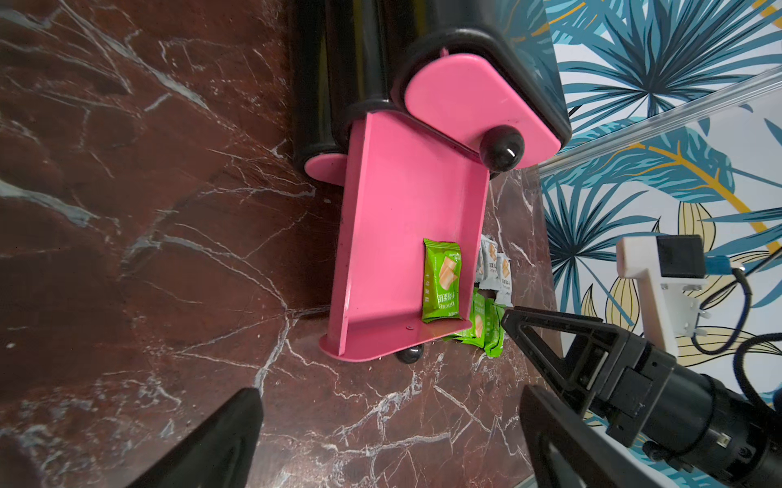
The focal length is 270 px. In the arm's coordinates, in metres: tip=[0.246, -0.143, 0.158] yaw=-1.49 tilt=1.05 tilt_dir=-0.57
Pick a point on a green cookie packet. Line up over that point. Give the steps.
Green cookie packet: at (444, 253)
Spot straight below the gripper: (238, 365)
Error right in the picture ≈ 0.164 m
Error up in the picture ≈ 0.094 m
Picture right, in the arm's axes = (cos(yaw), sin(yaw)) = (cos(-1.49), sin(-1.49)) = (0.081, -0.997)
Picture up, in the arm's axes = (-sin(yaw), cos(yaw)) = (0.997, 0.081)
Move = error right × picture right + error up × picture up = 0.164 × (0.081, -0.997) + 0.094 × (0.997, 0.081) = (0.107, -0.156) m
Target = tip + move = (0.246, -0.143) + (0.107, -0.156) = (0.353, -0.299) m
Distance to move = √(0.107² + (-0.156)²) = 0.189 m
Already lined up (within 0.02 m)? 0.189 ≥ 0.02, so no
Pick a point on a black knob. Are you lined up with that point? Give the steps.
Black knob: at (501, 141)
Spot straight below the gripper: (238, 365)
Error right in the picture ≈ 0.097 m
Error up in the picture ≈ 0.140 m
Picture right, in the arm's axes = (cos(yaw), sin(yaw)) = (cos(-1.49), sin(-1.49)) = (0.081, -0.997)
Picture up, in the arm's axes = (-sin(yaw), cos(yaw)) = (0.997, 0.081)
Move = error right × picture right + error up × picture up = 0.097 × (0.081, -0.997) + 0.140 × (0.997, 0.081) = (0.147, -0.085) m
Target = tip + move = (0.246, -0.143) + (0.147, -0.085) = (0.393, -0.228) m
Distance to move = √(0.147² + (-0.085)²) = 0.170 m
Lined up (within 0.02 m)? 0.170 ≥ 0.02, so no
